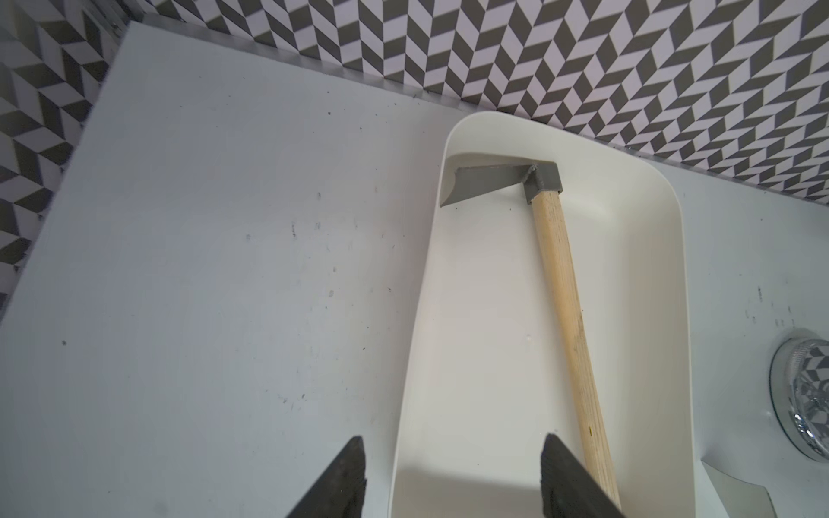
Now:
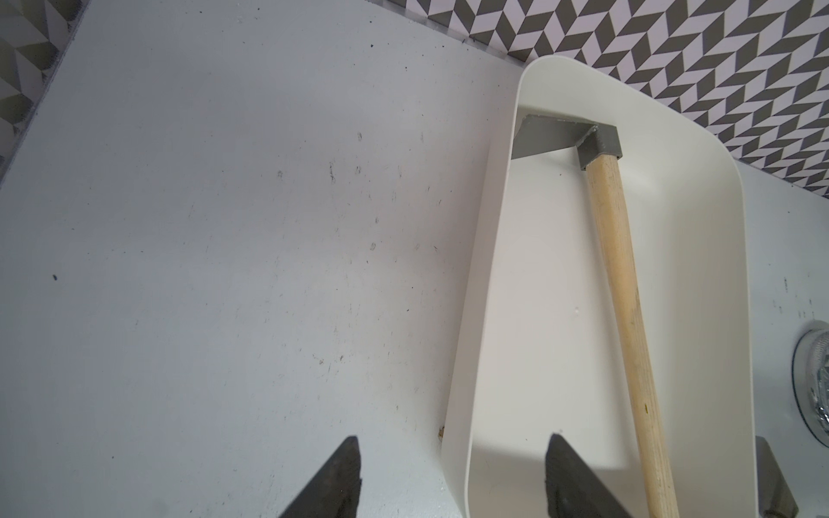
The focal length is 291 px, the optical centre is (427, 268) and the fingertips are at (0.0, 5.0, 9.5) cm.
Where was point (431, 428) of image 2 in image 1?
[386, 456]
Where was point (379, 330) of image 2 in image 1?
[338, 369]
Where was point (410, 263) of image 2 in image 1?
[366, 305]
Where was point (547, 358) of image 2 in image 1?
[495, 386]
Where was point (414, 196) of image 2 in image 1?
[369, 244]
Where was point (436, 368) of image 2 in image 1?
[390, 400]
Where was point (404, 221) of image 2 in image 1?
[360, 267]
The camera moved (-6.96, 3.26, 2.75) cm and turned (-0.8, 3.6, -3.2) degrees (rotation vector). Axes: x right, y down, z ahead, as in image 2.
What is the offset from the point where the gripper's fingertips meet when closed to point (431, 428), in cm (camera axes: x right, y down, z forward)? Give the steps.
Match in image 1: (386, 456)
Lens distortion: small
With the camera's turn undone = (386, 456) rotated by (0.8, -3.6, 3.2) degrees = (357, 449)
Parallax in x = 357 - 431 = -74 px
Pixels from centre = 357 - 427 = -70 px
Depth = (focal length * move right - pixels from centre * move ahead) / parallax = (291 * (-6.96) - (-70) * 2.75) / (-74) = (-2025.36 - (-192.5)) / (-74) = -1832.86 / (-74) = 24.8 cm
Right of the camera ≈ 0.4 cm
Down from the camera ≈ 12.8 cm
Offset = (right, down, depth) - fingertips = (0.4, 12.8, 24.8) - (0.0, 5.0, 9.5) = (0.4, 7.8, 15.3) cm
Would closing now pinch that exact spot? no
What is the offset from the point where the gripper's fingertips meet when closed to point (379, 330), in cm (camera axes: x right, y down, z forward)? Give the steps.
Match in image 1: (338, 369)
Lens distortion: small
With the camera's turn undone = (338, 369) rotated by (0.8, -3.6, 3.2) degrees = (313, 361)
Parallax in x = 313 - 379 = -66 px
Pixels from centre = 313 - 427 = -114 px
Depth = (focal length * move right - pixels from centre * move ahead) / parallax = (291 * (-6.96) - (-114) * 2.75) / (-66) = (-2025.36 - (-313.5)) / (-66) = -1711.86 / (-66) = 25.9 cm
Right of the camera ≈ -4.3 cm
Down from the camera ≈ 5.3 cm
Offset = (right, down, depth) - fingertips = (-4.3, 5.3, 25.9) - (0.0, 5.0, 9.5) = (-4.3, 0.3, 16.4) cm
Would closing now pinch that exact spot? no
